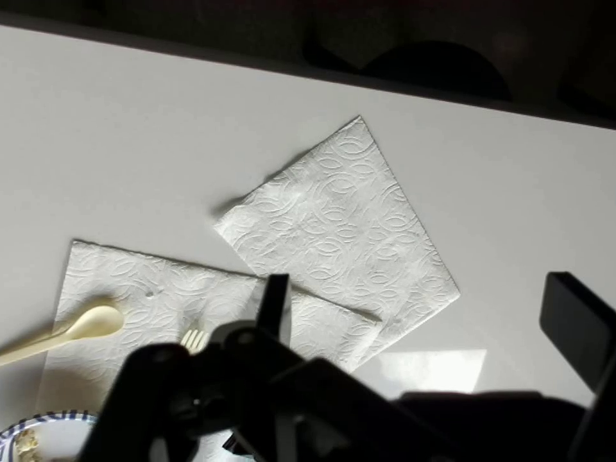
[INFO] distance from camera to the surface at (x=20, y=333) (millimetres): 480
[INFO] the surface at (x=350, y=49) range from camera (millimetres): 1207
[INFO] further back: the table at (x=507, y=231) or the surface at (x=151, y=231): table at (x=507, y=231)
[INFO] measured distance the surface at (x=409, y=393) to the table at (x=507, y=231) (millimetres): 260
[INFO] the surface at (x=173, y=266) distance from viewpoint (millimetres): 485
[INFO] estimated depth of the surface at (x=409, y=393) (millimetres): 645
